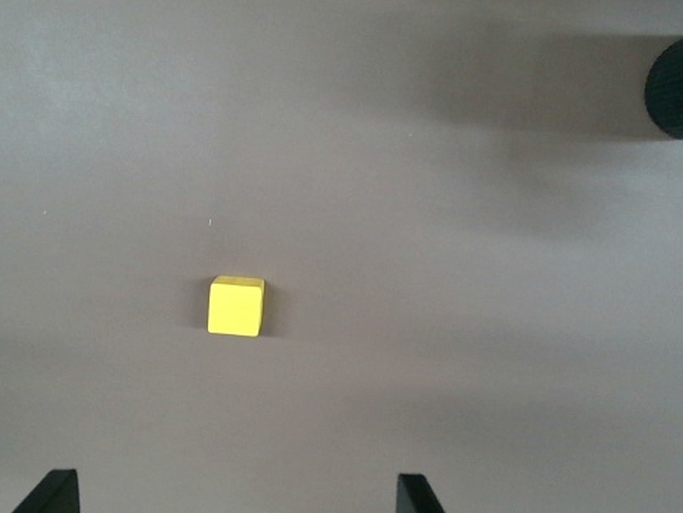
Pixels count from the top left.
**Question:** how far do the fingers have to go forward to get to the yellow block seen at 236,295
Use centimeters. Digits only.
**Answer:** 35.8

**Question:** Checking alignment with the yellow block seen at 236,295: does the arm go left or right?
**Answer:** left

